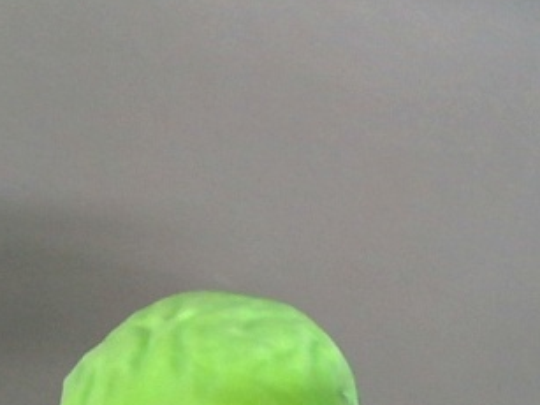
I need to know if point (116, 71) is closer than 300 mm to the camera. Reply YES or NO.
NO
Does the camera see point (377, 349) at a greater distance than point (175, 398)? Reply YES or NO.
YES
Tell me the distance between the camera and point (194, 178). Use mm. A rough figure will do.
509 mm
